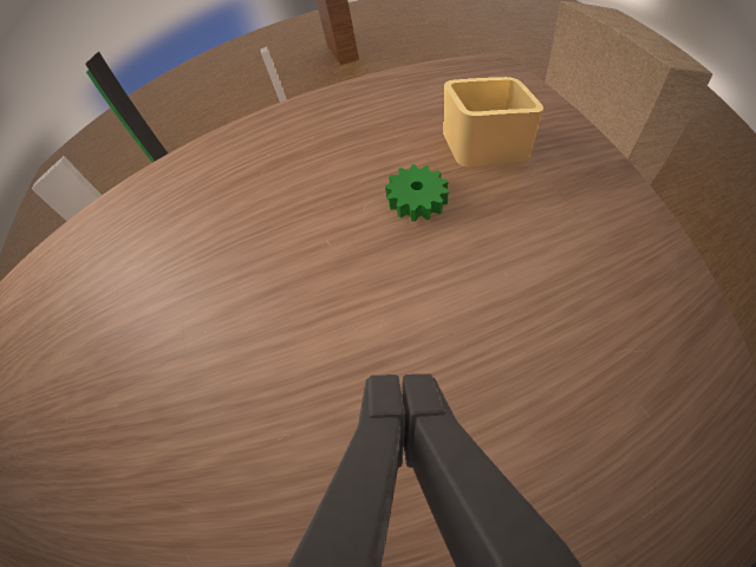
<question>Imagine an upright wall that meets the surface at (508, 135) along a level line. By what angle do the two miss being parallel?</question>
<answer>0 degrees</answer>
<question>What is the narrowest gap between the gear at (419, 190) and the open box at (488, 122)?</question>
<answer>0.028 metres</answer>
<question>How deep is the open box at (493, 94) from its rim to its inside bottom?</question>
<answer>0.048 metres</answer>
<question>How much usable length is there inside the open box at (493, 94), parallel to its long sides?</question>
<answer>0.060 metres</answer>
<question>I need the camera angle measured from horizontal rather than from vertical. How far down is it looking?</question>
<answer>63 degrees</answer>
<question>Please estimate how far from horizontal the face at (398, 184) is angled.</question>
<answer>2 degrees</answer>
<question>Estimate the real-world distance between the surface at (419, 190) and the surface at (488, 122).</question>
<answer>0.075 metres</answer>
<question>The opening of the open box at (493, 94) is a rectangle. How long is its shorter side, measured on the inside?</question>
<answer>0.046 metres</answer>
